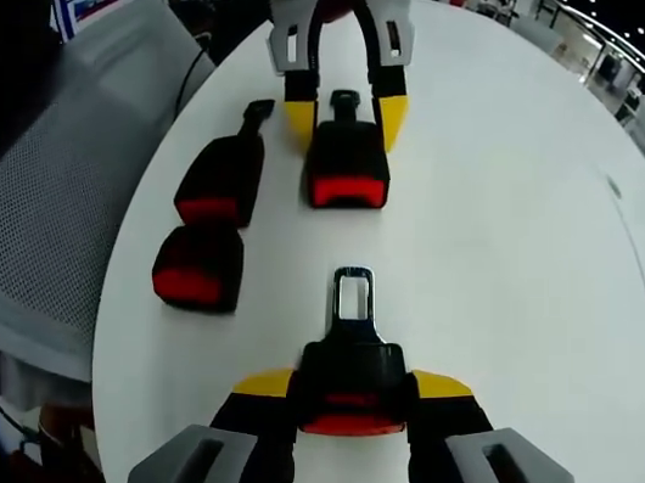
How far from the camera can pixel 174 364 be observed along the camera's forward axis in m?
0.13

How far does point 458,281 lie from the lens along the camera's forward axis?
0.493 feet

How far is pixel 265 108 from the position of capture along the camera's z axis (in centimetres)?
23.6

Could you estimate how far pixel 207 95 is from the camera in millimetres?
276

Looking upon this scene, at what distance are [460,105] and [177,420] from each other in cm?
40.4

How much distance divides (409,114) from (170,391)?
31.4cm

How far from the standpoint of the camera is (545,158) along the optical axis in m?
0.21

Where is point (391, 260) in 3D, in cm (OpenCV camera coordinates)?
(4.4, 1.2, 16.0)

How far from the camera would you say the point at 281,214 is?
179mm

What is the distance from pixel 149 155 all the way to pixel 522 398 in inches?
17.13

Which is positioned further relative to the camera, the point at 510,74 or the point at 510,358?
the point at 510,74

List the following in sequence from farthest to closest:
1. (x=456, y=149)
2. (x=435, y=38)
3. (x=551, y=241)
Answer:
(x=435, y=38)
(x=456, y=149)
(x=551, y=241)

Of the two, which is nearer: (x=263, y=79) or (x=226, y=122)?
(x=226, y=122)

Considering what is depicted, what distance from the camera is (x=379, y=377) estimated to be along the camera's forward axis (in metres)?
0.10

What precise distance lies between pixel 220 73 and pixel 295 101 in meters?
0.25

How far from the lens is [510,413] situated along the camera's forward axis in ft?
0.34

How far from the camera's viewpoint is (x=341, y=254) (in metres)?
0.16

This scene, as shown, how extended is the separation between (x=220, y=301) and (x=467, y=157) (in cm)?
23.2

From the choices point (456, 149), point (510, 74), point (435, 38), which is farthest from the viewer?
point (435, 38)

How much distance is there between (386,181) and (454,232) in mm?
63

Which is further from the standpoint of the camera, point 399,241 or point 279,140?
point 279,140

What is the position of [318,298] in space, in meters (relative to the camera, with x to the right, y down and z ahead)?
(-0.003, 0.034, 0.151)

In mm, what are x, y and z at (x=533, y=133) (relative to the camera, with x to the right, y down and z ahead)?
(276, -148, 234)
